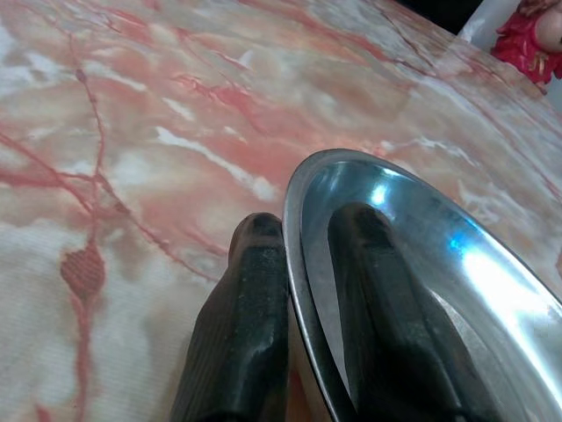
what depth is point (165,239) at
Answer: 15.1 centimeters
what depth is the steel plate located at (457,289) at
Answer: 19.1 centimeters
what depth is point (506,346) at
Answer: 18.0 centimeters
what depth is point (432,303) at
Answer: 6.5 centimeters
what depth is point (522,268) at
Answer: 18.8 centimeters
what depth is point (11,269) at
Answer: 11.9 centimeters
